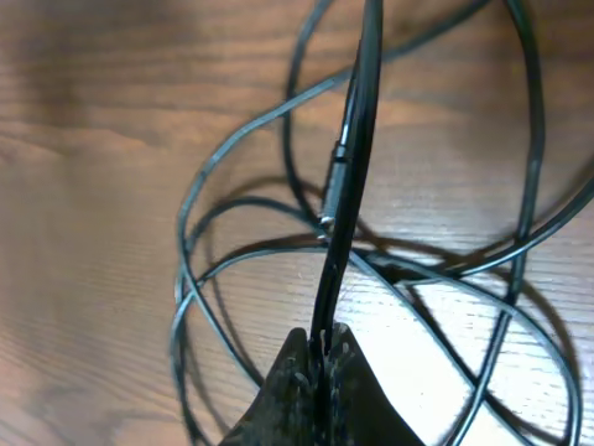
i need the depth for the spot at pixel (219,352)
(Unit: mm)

246 millimetres

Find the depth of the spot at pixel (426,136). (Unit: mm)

168 millimetres

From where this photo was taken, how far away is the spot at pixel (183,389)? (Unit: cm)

26.7 centimetres

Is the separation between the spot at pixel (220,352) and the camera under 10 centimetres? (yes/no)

no

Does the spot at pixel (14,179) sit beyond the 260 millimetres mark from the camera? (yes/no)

yes

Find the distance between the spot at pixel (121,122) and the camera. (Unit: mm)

255 millimetres

